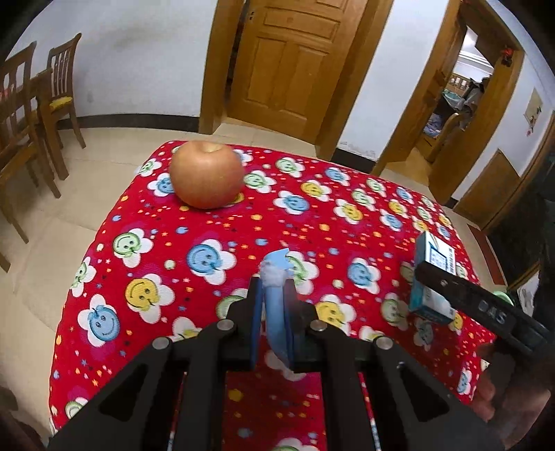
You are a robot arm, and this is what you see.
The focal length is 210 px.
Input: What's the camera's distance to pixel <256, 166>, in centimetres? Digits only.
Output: 26.9
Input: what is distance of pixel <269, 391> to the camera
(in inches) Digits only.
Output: 4.5
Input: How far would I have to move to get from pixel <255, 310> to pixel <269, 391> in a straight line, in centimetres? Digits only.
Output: 7.7
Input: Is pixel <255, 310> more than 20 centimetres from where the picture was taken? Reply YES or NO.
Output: NO.
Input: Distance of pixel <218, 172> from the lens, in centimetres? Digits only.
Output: 17.9
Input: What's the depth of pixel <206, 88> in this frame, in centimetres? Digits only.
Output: 111.9
